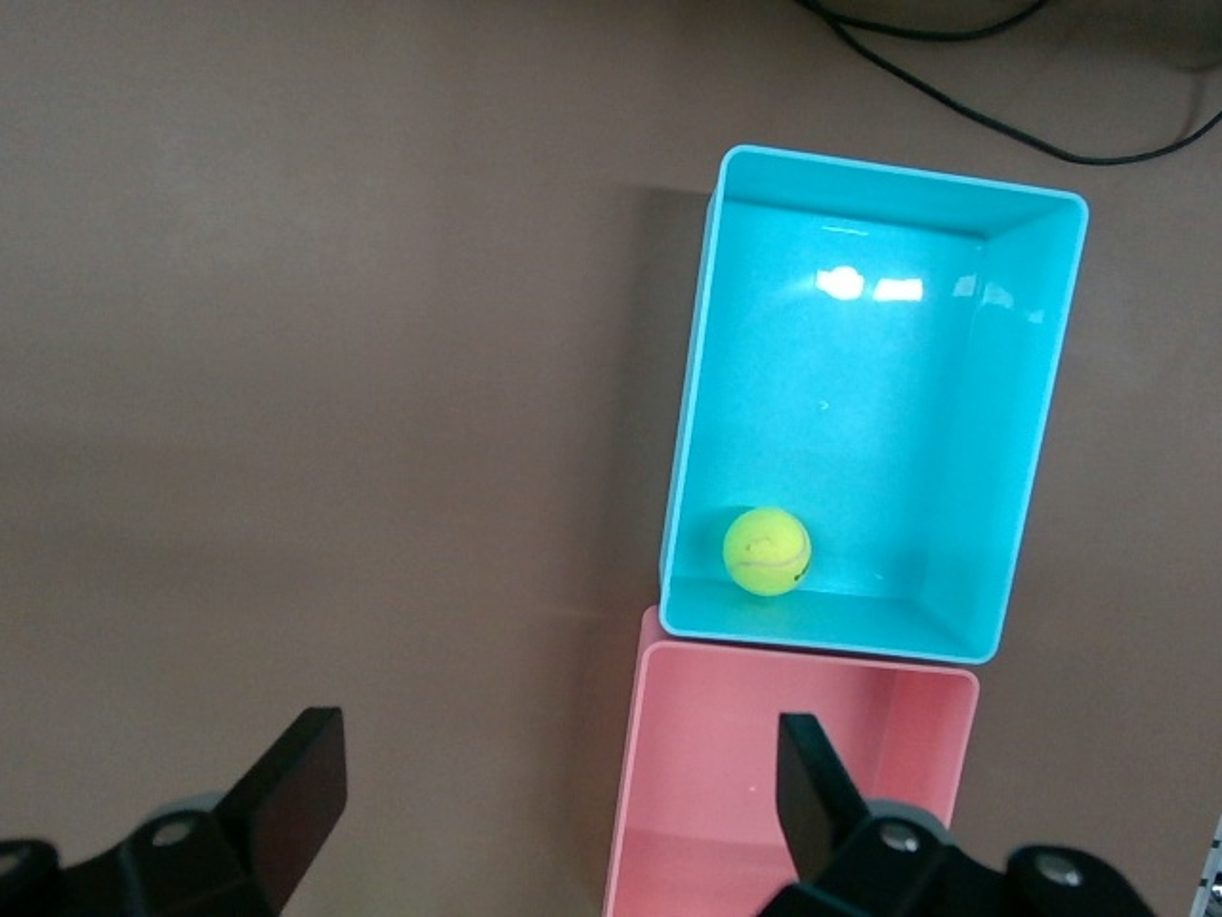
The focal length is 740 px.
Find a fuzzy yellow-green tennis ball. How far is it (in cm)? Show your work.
Location: (766, 553)
Edge pixels: (724, 552), (810, 552)
Span in pixels = 810 - 724 = 86 px
Actual span ~ 6.5 cm
Depth = focal length * actual span / span in pixels = 740 * 6.5 / 86 = 55.9 cm
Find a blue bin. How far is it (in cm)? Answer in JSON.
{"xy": [884, 306], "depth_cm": 57.9}
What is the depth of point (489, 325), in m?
0.57
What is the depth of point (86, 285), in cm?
54.1
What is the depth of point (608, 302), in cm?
57.0
